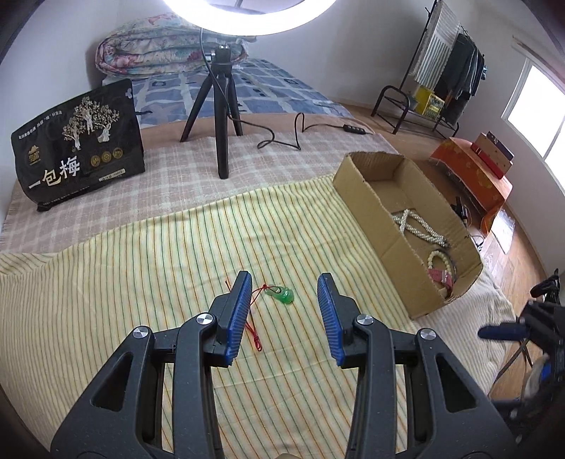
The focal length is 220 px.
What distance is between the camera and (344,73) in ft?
4.970

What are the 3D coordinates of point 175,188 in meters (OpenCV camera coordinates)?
(-0.152, -0.049, 0.279)

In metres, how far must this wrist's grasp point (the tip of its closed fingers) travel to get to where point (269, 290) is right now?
0.095

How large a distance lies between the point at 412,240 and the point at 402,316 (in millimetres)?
134

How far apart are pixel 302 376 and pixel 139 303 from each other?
0.174 m

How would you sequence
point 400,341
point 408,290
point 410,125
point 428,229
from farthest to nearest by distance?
1. point 410,125
2. point 428,229
3. point 408,290
4. point 400,341

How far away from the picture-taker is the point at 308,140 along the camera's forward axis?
1.431 ft

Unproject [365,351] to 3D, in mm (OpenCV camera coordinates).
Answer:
(29, 45, 62)

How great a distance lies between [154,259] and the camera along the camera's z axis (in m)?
0.204

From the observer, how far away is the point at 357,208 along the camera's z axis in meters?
0.299

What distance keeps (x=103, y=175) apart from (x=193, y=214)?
170 mm

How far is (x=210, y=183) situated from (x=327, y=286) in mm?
250

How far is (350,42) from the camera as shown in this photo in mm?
1259

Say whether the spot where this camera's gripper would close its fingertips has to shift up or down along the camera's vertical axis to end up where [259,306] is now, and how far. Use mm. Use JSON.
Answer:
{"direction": "down", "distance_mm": 48}

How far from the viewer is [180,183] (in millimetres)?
289

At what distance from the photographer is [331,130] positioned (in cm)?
50.1

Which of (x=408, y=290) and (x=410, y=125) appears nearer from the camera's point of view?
(x=408, y=290)

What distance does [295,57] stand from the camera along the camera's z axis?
1.285 metres

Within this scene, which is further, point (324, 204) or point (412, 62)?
point (412, 62)

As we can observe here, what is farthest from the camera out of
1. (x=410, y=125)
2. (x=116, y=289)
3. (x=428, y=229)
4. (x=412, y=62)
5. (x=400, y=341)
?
(x=410, y=125)

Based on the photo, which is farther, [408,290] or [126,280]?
[408,290]

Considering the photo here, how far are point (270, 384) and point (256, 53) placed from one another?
5.491ft

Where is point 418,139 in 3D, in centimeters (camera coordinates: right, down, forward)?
(133.1, -82.1, 173.5)

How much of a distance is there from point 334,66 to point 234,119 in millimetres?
1633

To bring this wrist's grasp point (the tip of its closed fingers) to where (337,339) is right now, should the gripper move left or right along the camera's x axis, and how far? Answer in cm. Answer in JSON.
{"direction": "right", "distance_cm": 2.0}

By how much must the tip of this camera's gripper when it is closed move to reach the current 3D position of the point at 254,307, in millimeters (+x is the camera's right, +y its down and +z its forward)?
(-29, 49, 71)

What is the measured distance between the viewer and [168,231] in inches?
9.18
